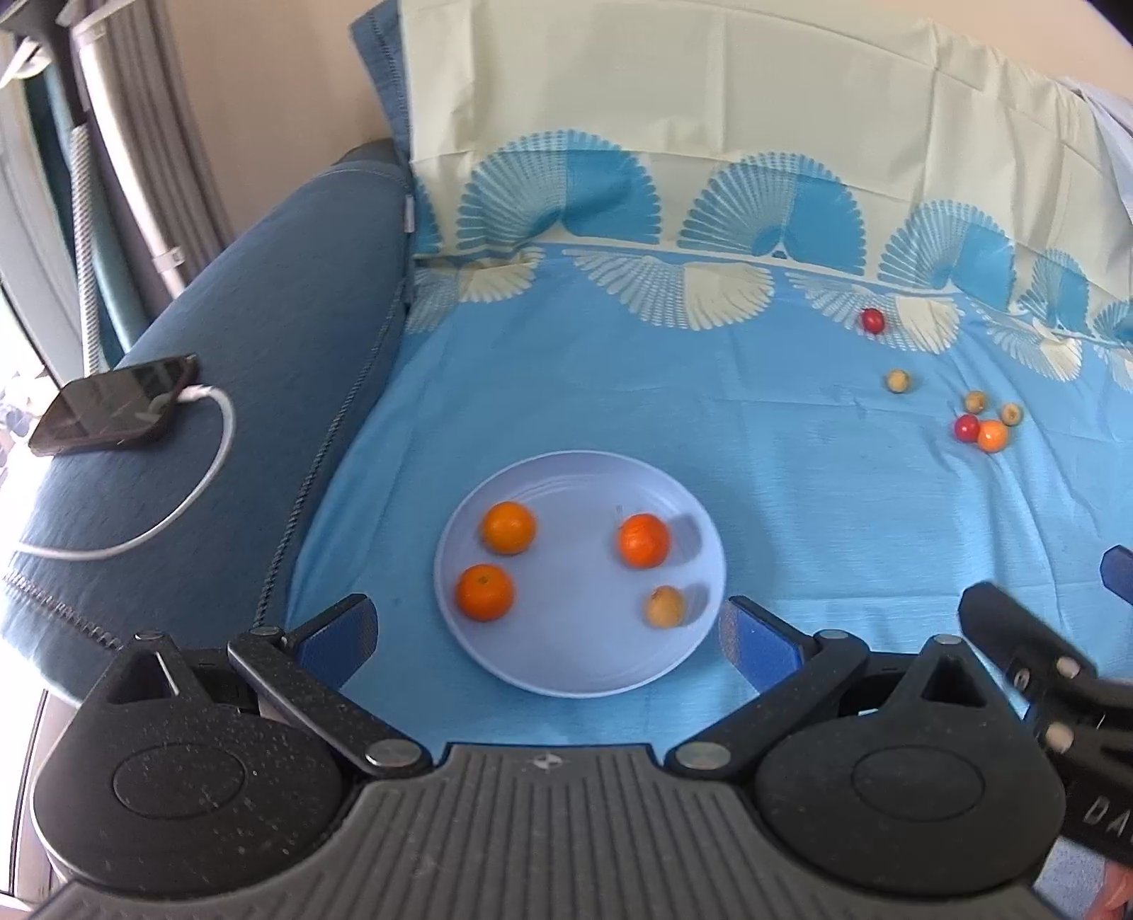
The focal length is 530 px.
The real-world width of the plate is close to 19.6 cm.
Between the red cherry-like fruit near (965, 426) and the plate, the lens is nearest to the plate.
